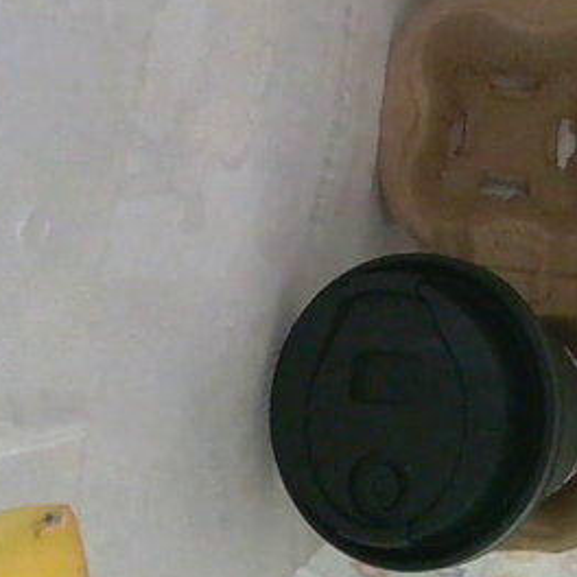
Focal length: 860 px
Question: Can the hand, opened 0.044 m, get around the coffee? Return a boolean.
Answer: False

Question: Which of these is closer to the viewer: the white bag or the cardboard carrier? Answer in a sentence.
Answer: In the depth comparison of the white bag and the cardboard carrier, the closer one is the white bag.

